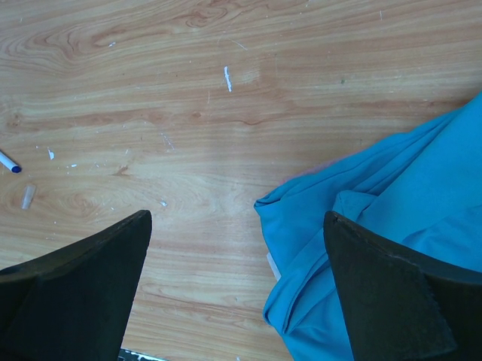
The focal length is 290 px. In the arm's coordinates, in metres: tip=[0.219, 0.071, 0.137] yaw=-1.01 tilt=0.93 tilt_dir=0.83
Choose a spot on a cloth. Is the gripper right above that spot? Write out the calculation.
Cloth: pixel (410, 188)
Spot straight below the gripper: (267, 205)
Offset right in the picture ≈ 0.099 m
Offset up in the picture ≈ 0.015 m
Picture right, in the arm's axes = (cos(yaw), sin(yaw)) = (cos(-1.01), sin(-1.01)) = (0.532, -0.847)
Picture up, in the arm's axes = (-sin(yaw), cos(yaw)) = (0.847, 0.532)
Move = offset right × picture right + offset up × picture up = 0.099 × (0.532, -0.847) + 0.015 × (0.847, 0.532) = (0.065, -0.076) m
New position = tip + move = (0.219, 0.071) + (0.065, -0.076) = (0.284, -0.005) m
Distance to move = √(0.065² + (-0.076)²) = 0.100 m
Lined up (within 0.02 m)? 0.100 ≥ 0.02, so no
